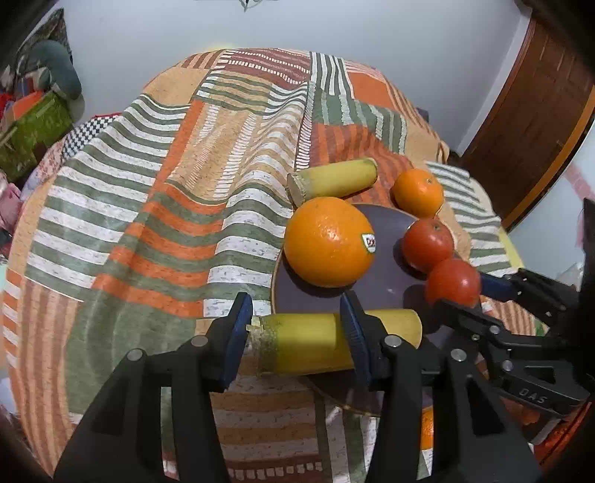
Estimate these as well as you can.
Could you estimate how far the large dimpled orange near column 329, row 247 is from the camera in cm? -> ~13.6 centimeters
Do you know how wide the large dimpled orange near column 329, row 247 is in cm? -> ~6.0 centimeters
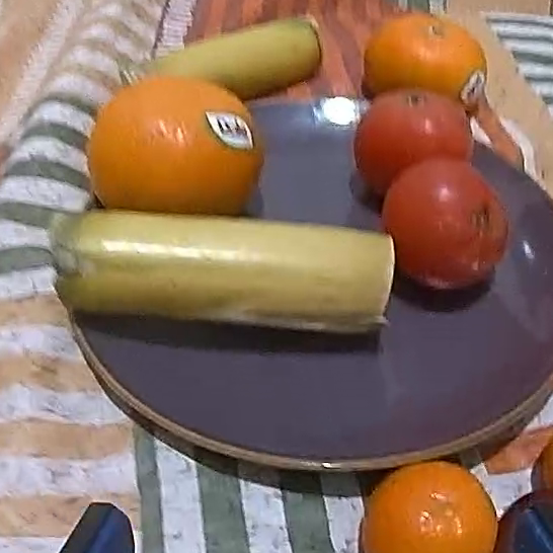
Could you estimate how far the small orange near column 427, row 535 is from the camera in cm? -> ~15.2 centimeters
Do you know how wide the banana near column 169, row 264 is in cm? -> ~3.2 centimeters
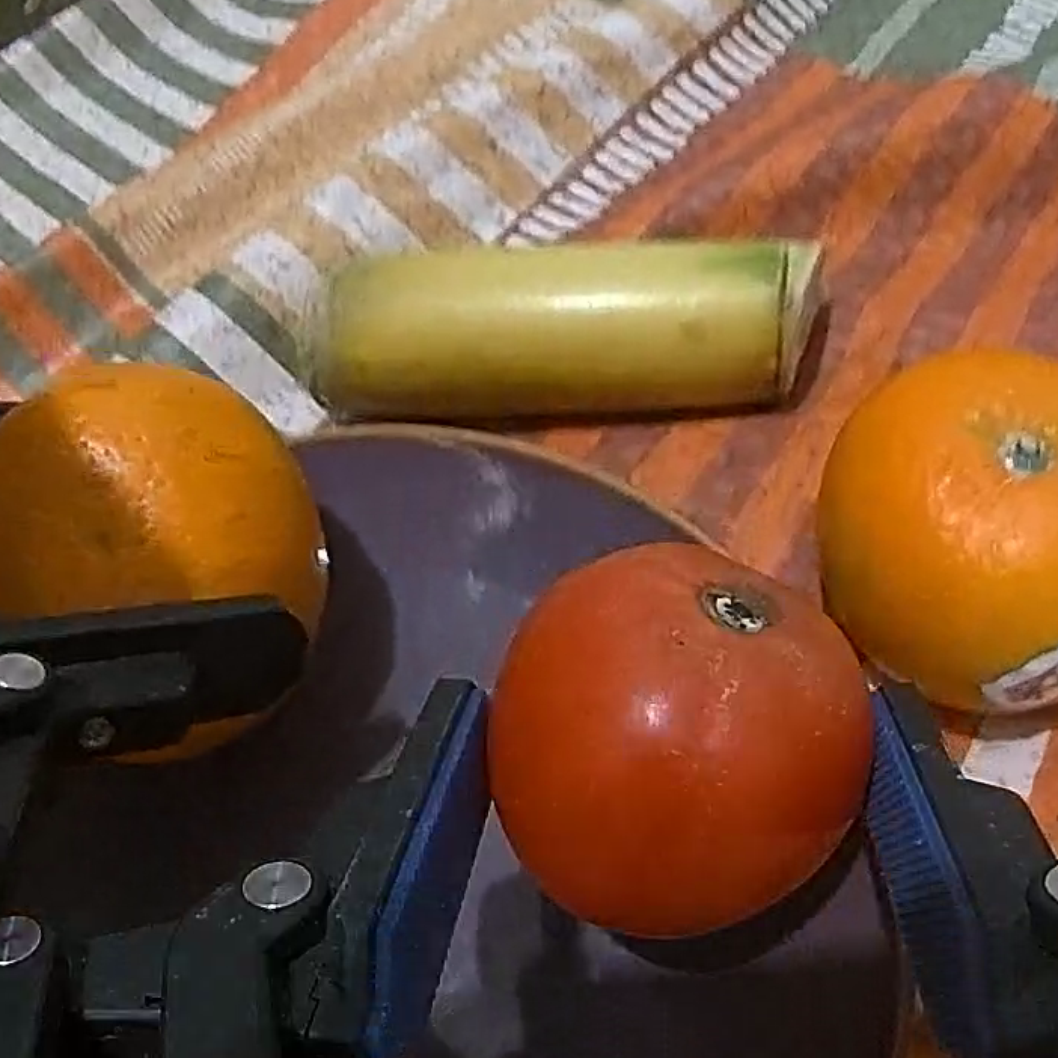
Could you estimate how far the large tomato near column 681, row 718 is from the camera in cm? -> ~9.6 centimeters
Do you know how wide the large tomato near column 681, row 718 is in cm? -> ~4.5 centimeters
